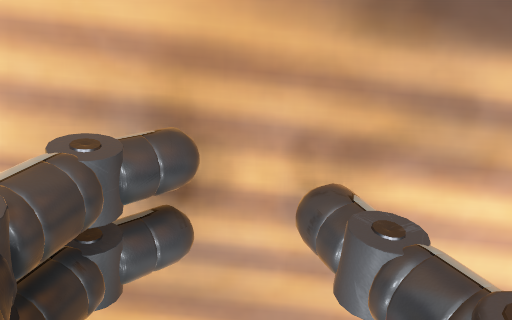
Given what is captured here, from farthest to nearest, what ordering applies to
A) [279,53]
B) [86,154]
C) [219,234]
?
[219,234]
[279,53]
[86,154]

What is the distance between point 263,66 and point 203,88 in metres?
0.018

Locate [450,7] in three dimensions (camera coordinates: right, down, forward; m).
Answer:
(0.050, -0.039, 0.122)

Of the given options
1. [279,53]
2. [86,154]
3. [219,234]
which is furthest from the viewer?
[219,234]

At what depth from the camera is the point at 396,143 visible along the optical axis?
13.7cm

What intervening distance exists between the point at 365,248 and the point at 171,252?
51 millimetres

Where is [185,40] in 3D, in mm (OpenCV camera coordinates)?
(-19, -32, 126)

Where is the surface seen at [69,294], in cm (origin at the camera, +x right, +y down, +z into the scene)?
(-3.8, 2.8, 9.7)

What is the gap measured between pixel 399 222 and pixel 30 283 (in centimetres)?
8.0

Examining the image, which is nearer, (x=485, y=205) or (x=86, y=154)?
(x=86, y=154)

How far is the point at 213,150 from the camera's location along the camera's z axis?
0.455ft

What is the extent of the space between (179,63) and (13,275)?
0.229ft

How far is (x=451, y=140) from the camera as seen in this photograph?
0.137 meters

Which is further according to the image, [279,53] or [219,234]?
[219,234]

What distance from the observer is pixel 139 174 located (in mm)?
106

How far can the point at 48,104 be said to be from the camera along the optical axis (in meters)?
0.134

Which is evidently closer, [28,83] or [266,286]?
[28,83]

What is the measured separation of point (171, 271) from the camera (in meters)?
0.156

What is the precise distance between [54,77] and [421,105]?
0.337ft

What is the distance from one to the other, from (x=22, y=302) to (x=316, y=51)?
0.091m

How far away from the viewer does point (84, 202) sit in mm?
93

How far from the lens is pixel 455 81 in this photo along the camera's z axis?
130 mm

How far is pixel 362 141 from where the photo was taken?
137 millimetres
